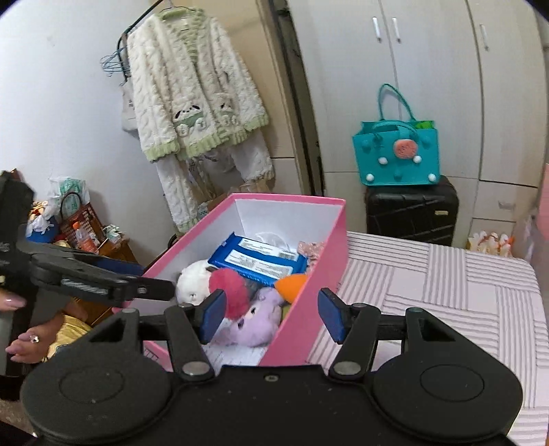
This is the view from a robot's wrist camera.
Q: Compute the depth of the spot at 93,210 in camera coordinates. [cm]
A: About 107.5 cm.
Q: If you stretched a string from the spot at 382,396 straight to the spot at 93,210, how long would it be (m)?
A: About 1.400 m.
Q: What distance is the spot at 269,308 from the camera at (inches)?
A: About 11.6 in.
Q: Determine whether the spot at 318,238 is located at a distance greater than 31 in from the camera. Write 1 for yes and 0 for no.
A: 0
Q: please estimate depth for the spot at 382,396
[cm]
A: About 4.3 cm.
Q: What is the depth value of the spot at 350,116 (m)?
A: About 0.906 m.
